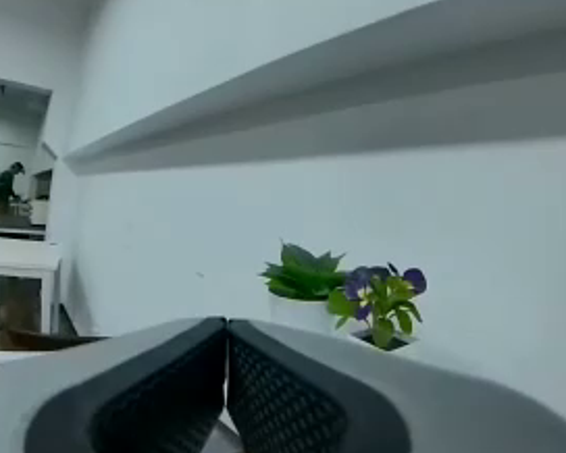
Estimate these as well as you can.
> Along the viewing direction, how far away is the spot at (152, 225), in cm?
Somewhere near 122.6 cm.
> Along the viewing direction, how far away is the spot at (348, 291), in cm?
Somewhere near 41.8 cm.
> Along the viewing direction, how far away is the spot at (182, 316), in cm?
Somewhere near 104.0 cm.
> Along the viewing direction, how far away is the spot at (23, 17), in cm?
Somewhere near 190.5 cm.
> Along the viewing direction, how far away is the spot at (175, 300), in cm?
Somewhere near 106.9 cm.
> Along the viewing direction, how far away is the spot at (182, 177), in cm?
Somewhere near 107.0 cm.
